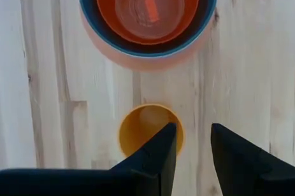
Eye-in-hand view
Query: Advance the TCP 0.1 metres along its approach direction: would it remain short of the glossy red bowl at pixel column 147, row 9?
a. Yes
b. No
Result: a
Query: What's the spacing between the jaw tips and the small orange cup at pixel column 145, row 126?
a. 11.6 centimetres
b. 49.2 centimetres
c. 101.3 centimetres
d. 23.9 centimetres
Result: d
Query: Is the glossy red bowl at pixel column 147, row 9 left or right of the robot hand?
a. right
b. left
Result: b
